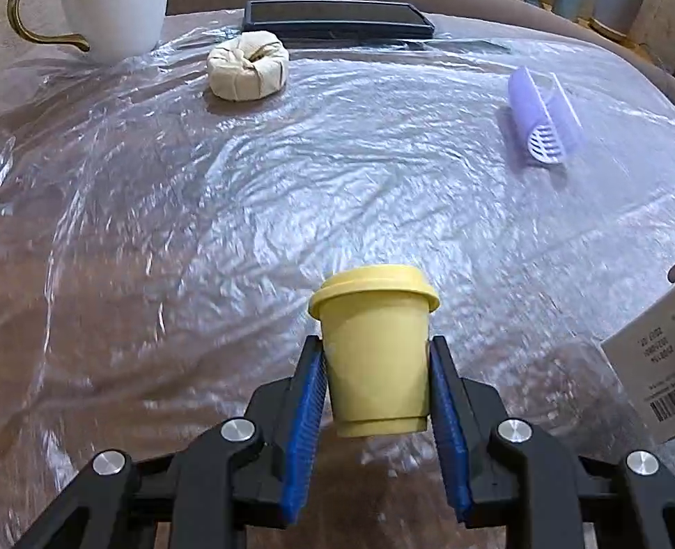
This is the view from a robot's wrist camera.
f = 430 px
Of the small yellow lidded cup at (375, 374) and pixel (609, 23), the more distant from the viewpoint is pixel (609, 23).
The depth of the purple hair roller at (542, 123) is 22.6 cm.
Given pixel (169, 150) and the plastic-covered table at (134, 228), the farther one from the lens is pixel (169, 150).
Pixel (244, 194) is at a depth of 20.2 cm.
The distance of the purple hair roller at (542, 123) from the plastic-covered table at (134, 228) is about 23.3 cm.
